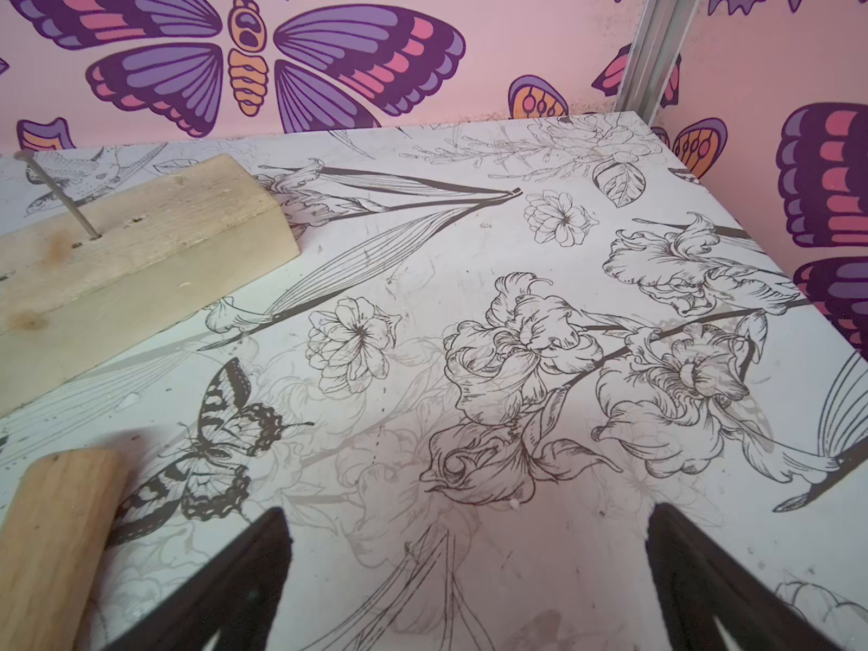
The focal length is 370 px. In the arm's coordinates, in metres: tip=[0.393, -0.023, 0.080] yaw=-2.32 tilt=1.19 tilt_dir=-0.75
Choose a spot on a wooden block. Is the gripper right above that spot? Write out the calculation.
Wooden block: pixel (66, 299)
Going straight down, the gripper lands at: (468, 577)
Gap right in the image ≈ -0.202 m
Gap up in the image ≈ 0.101 m
Image right, in the arm's axes = (cos(yaw), sin(yaw)) = (cos(-2.32), sin(-2.32)) = (-0.681, -0.732)
Image up, in the arm's axes = (-sin(yaw), cos(yaw)) = (0.732, -0.681)
Move = gap right × image right + gap up × image up = -0.202 × (-0.681, -0.732) + 0.101 × (0.732, -0.681) = (0.211, 0.079) m
Target = tip + move = (0.393, -0.023) + (0.211, 0.079) = (0.604, 0.056) m
Distance to move = √(0.211² + 0.079²) = 0.225 m
Lined up (within 0.02 m)? 0.225 ≥ 0.02, so no
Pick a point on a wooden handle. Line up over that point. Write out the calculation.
Wooden handle: pixel (38, 541)
Going straight down, the gripper lands at: (468, 577)
Gap right in the image ≈ -0.160 m
Gap up in the image ≈ 0.007 m
Image right, in the arm's axes = (cos(yaw), sin(yaw)) = (cos(-2.32), sin(-2.32)) = (-0.681, -0.732)
Image up, in the arm's axes = (-sin(yaw), cos(yaw)) = (0.732, -0.681)
Move = gap right × image right + gap up × image up = -0.160 × (-0.681, -0.732) + 0.007 × (0.732, -0.681) = (0.114, 0.112) m
Target = tip + move = (0.393, -0.023) + (0.114, 0.112) = (0.507, 0.089) m
Distance to move = √(0.114² + 0.112²) = 0.160 m
Lined up before moving (within 0.02 m)? 0.160 ≥ 0.02, so no
